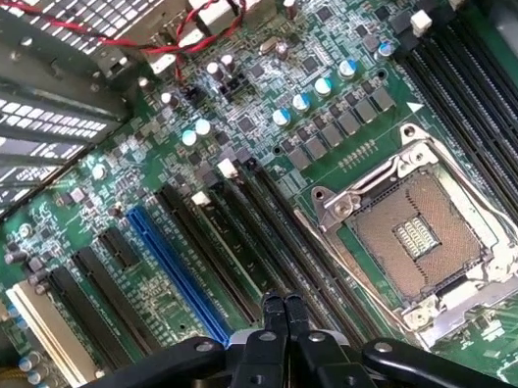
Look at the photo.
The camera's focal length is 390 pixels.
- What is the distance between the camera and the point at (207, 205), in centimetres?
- About 19.6 cm.
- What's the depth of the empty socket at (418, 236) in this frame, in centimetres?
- About 20.2 cm.
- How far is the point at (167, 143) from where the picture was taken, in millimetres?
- About 214 mm.
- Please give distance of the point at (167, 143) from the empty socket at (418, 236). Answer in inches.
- About 5.7 in.
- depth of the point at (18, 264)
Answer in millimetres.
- About 226 mm.
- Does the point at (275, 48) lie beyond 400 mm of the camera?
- No.
